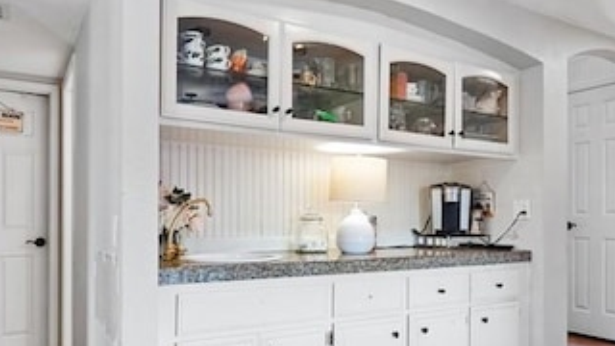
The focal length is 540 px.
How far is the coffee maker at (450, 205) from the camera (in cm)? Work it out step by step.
Edges: (450, 182), (450, 236)
Actual span ~ 32.8 cm
Span in pixels = 236 - 182 = 54 px
Distance = focal length * actual span / span in pixels = 540 * 32.8 / 54 = 328.0 cm
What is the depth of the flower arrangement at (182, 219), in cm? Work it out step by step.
Edges: (176, 185), (176, 262)
Actual span ~ 35.5 cm
Span in pixels = 262 - 185 = 77 px
Distance = focal length * actual span / span in pixels = 540 * 35.5 / 77 = 249.0 cm
